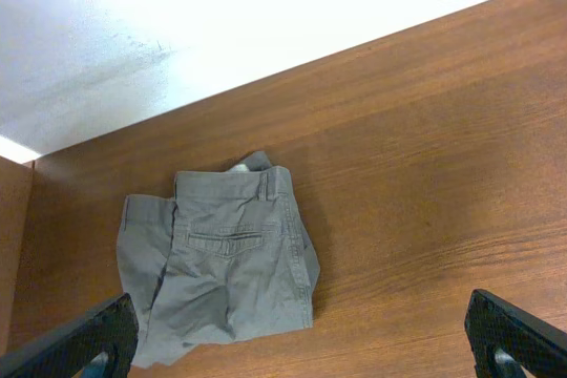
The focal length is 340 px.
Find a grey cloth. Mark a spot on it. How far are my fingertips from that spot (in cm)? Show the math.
Where the fingertips would meet: at (301, 310), depth ≈ 9.5 cm
Grey cloth: at (217, 258), depth ≈ 48.8 cm
Forward = object depth − fingertip depth = 48.8 − 9.5 = 39.3 cm
Right of the fingertips ≈ -12.3 cm
Down from the fingertips ≈ 6.5 cm
Distance = √(forward² + right² + down²) = √(39.3² + (-12.3)² + 6.5²) = 41.7 cm
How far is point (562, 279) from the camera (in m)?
0.405
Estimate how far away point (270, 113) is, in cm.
60.4
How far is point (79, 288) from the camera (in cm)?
58.1
